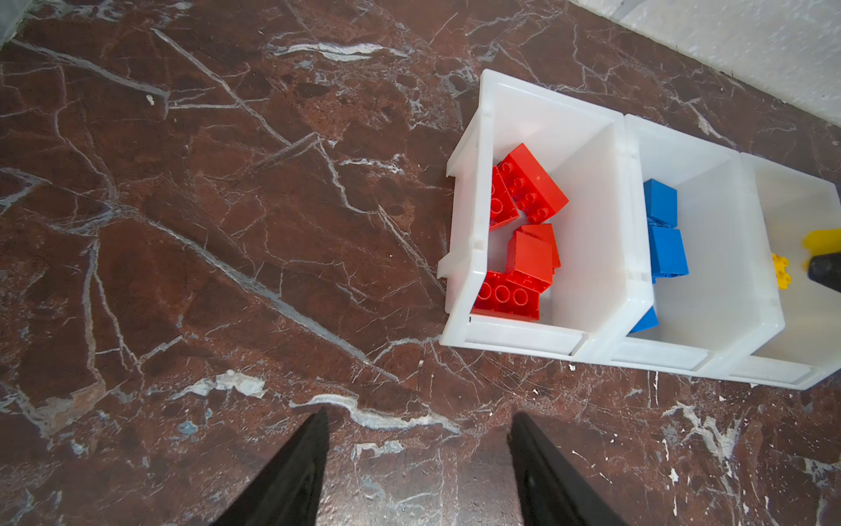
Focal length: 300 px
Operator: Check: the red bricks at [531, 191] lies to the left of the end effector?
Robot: no
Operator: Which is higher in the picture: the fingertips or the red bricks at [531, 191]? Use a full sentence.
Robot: The red bricks at [531, 191] is higher in the picture.
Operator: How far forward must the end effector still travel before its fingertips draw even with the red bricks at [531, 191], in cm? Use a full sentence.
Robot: The approach-axis offset between the TCP and the red bricks at [531, 191] is 18.9 centimeters.
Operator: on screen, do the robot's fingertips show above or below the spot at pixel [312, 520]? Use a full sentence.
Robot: The robot's fingertips appear above the spot at pixel [312, 520] in the picture.
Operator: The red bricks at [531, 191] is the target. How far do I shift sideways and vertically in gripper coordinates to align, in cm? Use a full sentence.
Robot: In the tool frame, pointing the fingers straight at the red bricks at [531, 191] calls for a shift of 9.8 centimeters right and 2.4 centimeters up.
